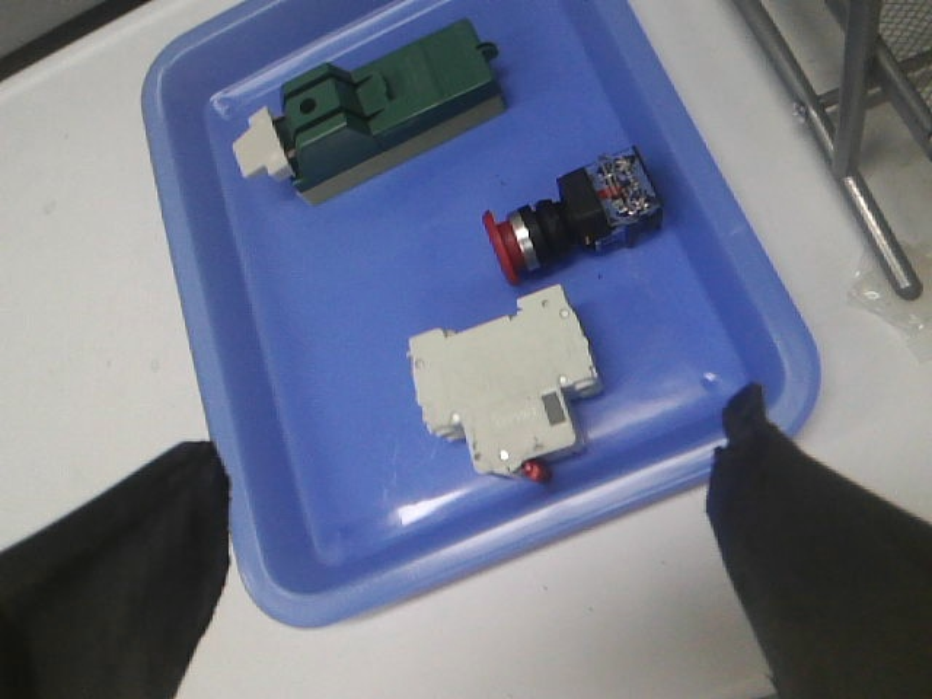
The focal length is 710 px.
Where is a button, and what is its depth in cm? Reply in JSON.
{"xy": [568, 227], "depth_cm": 32.8}
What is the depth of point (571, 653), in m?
0.300
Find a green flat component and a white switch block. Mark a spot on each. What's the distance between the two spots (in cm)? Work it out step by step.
Green flat component: at (380, 105), depth ≈ 36.6 cm
White switch block: at (503, 382), depth ≈ 30.2 cm
Difference across the image ≈ 14.8 cm
Depth difference = 36.6 − 30.2 = 6.4 cm
Distance = √(difference across the image² + depth difference²) = √(14.8² + 6.4²) = 16.1 cm
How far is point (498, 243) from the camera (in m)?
0.327
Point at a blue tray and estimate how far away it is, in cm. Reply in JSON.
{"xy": [291, 479], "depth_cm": 35.1}
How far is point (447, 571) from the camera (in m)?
0.299
